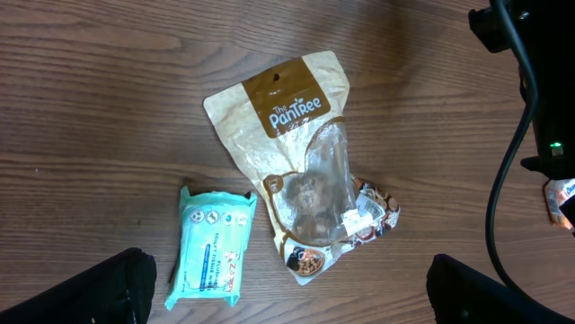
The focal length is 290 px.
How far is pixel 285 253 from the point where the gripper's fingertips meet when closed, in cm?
23.4

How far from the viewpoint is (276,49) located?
1.007 feet

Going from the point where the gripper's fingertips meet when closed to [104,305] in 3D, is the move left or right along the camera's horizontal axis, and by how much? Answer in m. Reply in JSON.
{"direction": "left", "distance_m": 0.048}

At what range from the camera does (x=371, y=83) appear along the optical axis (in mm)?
344

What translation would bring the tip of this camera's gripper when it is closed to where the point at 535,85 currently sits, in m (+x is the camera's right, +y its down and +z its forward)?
(0.168, -0.086, 0.100)

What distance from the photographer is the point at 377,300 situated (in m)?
0.39

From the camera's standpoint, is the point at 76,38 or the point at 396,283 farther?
the point at 396,283

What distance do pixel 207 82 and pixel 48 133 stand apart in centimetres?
15.0

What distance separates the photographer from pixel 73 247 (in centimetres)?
28.1

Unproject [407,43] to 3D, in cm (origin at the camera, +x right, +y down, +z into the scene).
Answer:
(14.3, -14.3, 35.0)

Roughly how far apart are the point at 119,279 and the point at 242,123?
217mm

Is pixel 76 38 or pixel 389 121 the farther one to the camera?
pixel 389 121

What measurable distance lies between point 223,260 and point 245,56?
21.0 cm

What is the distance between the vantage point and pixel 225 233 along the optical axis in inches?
11.72

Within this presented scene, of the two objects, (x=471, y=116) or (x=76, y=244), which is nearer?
(x=76, y=244)

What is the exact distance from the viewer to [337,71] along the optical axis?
1.026ft

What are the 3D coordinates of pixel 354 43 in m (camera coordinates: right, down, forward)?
(0.074, -0.135, 0.331)

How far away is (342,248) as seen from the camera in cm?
32.3

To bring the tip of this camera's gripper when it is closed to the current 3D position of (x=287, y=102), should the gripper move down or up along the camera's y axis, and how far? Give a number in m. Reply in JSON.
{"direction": "up", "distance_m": 0.093}

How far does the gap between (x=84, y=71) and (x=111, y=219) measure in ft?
0.46

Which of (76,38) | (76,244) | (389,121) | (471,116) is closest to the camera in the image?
(76,38)

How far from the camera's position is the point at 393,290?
1.312ft

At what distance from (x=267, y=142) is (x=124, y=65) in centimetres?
15.1

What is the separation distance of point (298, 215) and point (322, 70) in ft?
0.51

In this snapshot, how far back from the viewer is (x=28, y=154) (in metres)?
0.26

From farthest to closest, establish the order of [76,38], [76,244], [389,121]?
[389,121], [76,244], [76,38]

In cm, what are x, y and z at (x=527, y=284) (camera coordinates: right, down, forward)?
(39.5, 20.1, 47.7)
